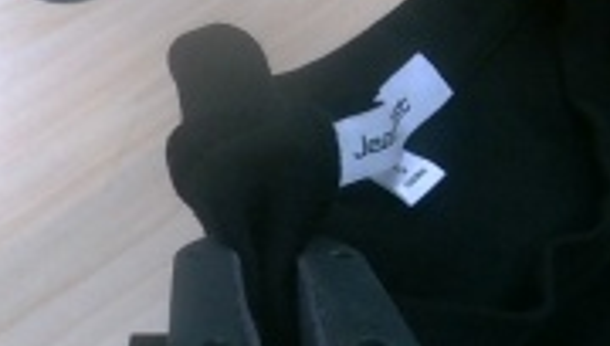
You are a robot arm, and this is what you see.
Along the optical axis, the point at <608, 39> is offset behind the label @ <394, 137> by 3 cm.
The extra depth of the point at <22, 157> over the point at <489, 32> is 8 cm.
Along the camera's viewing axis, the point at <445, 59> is 20 cm out.
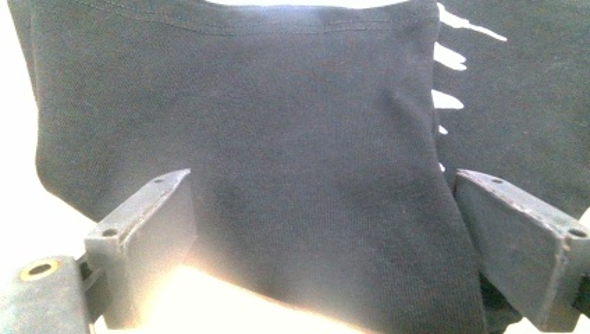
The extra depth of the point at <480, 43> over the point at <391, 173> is 5 cm.
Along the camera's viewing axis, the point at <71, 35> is 13 cm out.
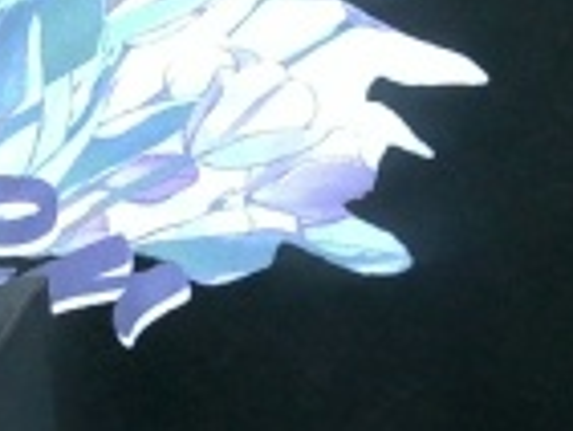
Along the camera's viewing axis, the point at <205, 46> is 13 cm out.
